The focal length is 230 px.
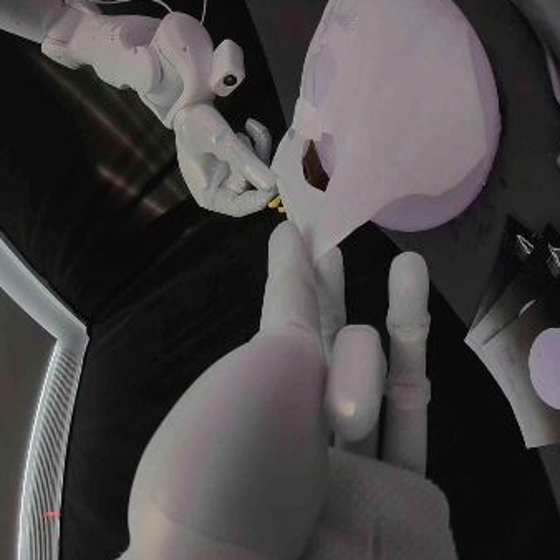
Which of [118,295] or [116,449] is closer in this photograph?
[116,449]

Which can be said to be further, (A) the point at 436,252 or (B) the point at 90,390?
(B) the point at 90,390

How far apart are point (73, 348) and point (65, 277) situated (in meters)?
0.388

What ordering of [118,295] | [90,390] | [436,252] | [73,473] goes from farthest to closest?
[118,295], [90,390], [73,473], [436,252]

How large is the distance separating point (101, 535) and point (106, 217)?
4.224ft

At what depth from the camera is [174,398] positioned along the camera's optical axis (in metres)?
0.733

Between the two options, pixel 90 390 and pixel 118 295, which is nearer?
pixel 90 390

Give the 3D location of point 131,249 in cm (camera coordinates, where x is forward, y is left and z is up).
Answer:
(118.7, 89.4, 18.1)

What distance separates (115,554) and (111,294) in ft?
4.115

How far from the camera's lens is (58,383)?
2.842 feet

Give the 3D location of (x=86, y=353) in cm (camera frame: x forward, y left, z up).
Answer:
(111.6, 129.6, -34.8)

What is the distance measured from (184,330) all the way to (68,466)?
986mm

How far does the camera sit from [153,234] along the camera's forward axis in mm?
1206

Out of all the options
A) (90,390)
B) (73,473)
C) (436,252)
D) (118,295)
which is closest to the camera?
(436,252)

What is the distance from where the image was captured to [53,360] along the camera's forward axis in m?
0.884

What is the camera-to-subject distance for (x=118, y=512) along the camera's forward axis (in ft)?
1.710

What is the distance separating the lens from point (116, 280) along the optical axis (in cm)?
123.2

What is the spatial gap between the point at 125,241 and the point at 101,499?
1120mm

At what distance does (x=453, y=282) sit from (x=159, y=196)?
4.233ft

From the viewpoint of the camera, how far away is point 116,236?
109.9 cm

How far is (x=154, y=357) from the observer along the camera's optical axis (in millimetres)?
876

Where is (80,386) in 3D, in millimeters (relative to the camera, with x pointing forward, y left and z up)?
(971, 1243, -486)

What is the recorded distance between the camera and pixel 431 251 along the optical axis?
0.956 ft
